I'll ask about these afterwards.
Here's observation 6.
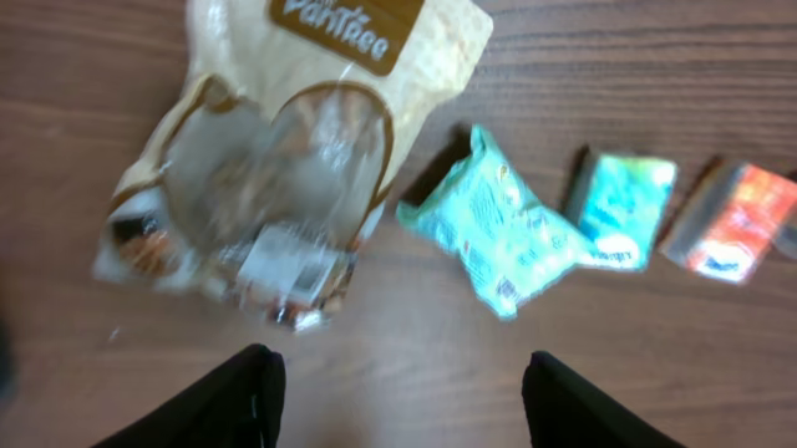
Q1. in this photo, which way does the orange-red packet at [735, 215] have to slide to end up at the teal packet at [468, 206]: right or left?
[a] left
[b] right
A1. [a]

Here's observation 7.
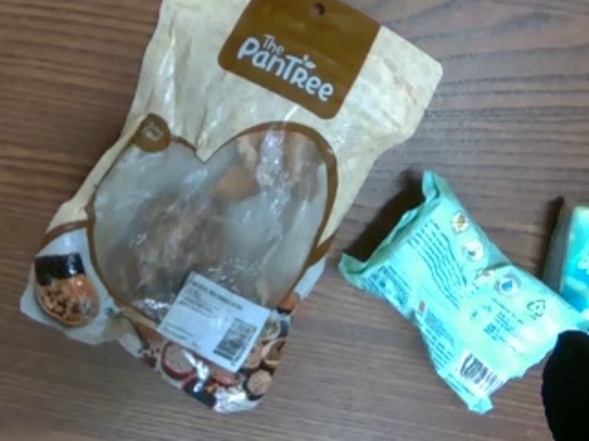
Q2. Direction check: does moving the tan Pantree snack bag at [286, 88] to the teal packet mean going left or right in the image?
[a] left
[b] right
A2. [b]

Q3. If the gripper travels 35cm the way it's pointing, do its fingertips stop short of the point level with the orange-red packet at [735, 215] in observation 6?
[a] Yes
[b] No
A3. [b]

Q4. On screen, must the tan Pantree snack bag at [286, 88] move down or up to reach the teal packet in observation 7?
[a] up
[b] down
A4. [b]

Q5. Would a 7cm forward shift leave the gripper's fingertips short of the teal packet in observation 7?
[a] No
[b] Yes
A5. [b]

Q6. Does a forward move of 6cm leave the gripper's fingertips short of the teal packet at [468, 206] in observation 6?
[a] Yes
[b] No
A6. [a]

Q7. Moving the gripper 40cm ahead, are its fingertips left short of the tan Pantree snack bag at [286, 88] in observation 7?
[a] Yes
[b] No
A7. [b]

